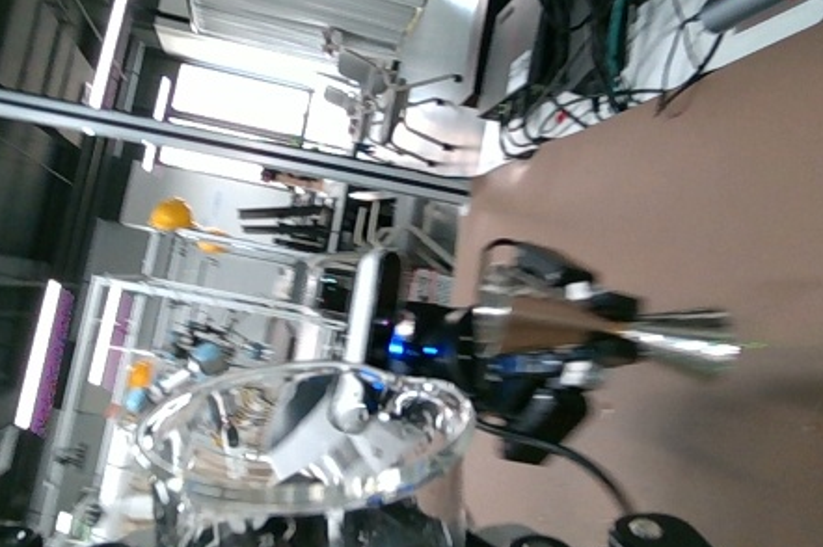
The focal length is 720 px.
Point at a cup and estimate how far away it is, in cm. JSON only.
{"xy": [369, 456], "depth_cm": 12.9}
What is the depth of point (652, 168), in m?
0.71
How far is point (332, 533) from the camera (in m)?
0.10
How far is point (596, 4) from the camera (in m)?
0.81
